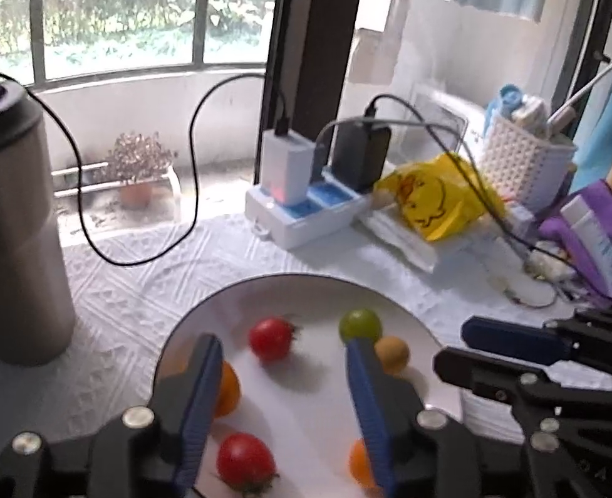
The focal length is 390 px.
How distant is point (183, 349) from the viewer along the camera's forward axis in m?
0.211

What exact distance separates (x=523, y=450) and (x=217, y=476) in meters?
0.145

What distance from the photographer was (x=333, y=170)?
392mm

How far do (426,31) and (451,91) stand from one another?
39.9 centimetres

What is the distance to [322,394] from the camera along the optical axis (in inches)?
8.88

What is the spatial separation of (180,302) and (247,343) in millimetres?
64

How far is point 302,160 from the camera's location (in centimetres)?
32.2

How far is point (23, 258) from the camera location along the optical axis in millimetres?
158

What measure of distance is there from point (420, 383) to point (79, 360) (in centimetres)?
22.4

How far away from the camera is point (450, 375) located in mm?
162

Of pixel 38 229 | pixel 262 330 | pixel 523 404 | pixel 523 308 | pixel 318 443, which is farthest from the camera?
pixel 523 308

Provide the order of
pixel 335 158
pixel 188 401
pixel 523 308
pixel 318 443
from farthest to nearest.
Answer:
pixel 335 158, pixel 523 308, pixel 318 443, pixel 188 401

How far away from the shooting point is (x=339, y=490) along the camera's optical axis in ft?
0.577

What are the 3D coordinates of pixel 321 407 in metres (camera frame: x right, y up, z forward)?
(0.010, -0.096, 0.218)

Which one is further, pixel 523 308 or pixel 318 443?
pixel 523 308

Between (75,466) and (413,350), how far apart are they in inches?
8.65

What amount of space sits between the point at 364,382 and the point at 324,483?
0.123 metres

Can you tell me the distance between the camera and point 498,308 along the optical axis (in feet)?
1.038

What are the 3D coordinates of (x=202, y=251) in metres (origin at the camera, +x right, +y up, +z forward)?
(-0.088, -0.002, 0.319)

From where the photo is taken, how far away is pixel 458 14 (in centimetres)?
162.6

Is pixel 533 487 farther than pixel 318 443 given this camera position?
No

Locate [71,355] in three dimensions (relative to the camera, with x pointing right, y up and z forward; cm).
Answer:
(-15.4, -7.1, 21.2)
